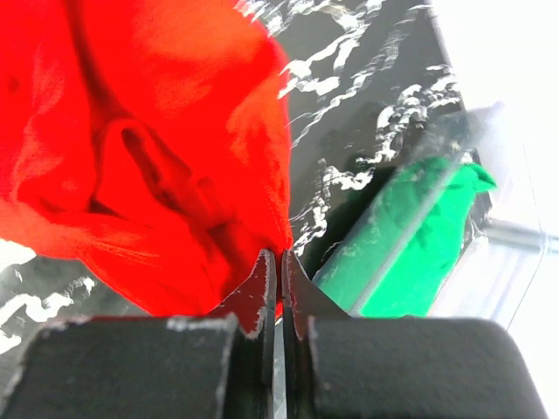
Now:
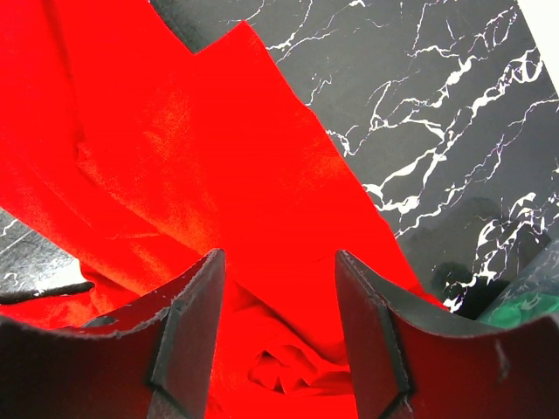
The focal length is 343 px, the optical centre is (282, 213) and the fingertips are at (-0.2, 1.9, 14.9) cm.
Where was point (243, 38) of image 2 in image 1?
out of view
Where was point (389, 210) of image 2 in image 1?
[308, 92]
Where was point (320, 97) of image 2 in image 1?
out of view
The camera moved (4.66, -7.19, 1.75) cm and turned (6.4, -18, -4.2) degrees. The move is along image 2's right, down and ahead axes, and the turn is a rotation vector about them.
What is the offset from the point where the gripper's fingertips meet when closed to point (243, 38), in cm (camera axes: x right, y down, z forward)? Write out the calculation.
Same point in image 1: out of view, so can't triangulate
Depth ≈ 22.9 cm
Right of the camera ≈ -2.7 cm
Down from the camera ≈ -11.8 cm
Offset = (right, down, depth) − fingertips = (-2.7, -11.8, 22.9) − (-0.2, 1.9, 14.9) = (-2.5, -13.7, 8.0) cm
Is that point where the fingertips would close? no
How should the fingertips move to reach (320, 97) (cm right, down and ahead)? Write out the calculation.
Same point in image 1: out of view, so can't triangulate
Depth ≈ 25.1 cm
Right of the camera = (x − centre x) × depth ÷ focal length = (320 − 282) × 25.1 ÷ 343 = 2.8 cm
Down from the camera = (y − centre y) × depth ÷ focal length = (97 − 213) × 25.1 ÷ 343 = -8.5 cm
Offset = (right, down, depth) − fingertips = (2.8, -8.5, 25.1) − (-0.2, 1.9, 14.9) = (3.0, -10.4, 10.2) cm
Is that point where the fingertips would close? no
